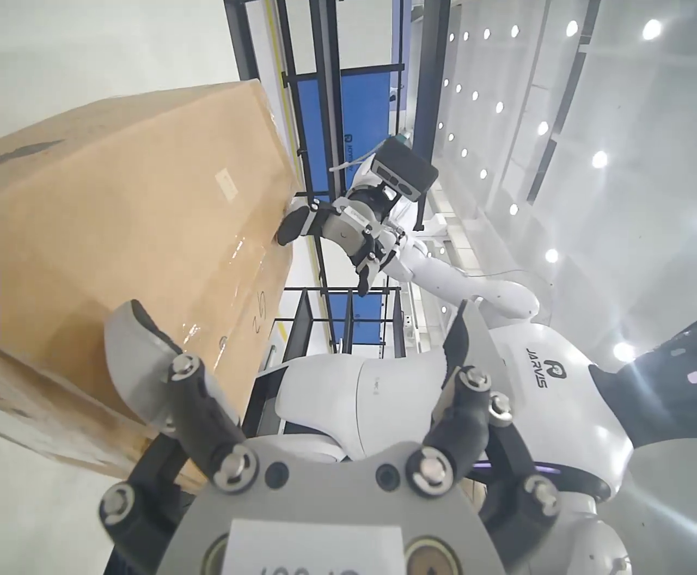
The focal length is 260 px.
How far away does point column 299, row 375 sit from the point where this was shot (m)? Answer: Approximately 0.618 metres
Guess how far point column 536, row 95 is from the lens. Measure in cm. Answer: Approximately 391.2 centimetres
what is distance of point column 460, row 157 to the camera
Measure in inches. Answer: Approximately 216.5 inches
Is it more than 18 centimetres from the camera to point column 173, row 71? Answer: Yes
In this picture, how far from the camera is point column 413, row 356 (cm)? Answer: Approximately 58.7 centimetres
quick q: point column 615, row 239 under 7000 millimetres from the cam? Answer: Yes
